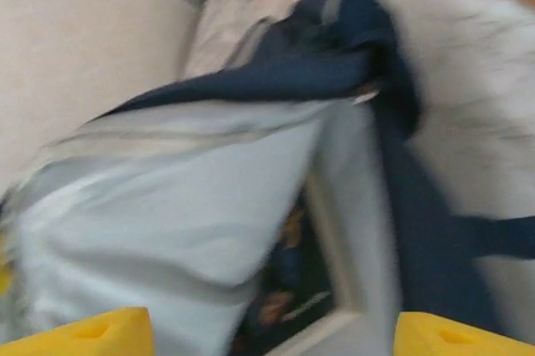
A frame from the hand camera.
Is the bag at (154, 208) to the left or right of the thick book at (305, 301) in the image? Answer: left
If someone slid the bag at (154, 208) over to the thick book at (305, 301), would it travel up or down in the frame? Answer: down
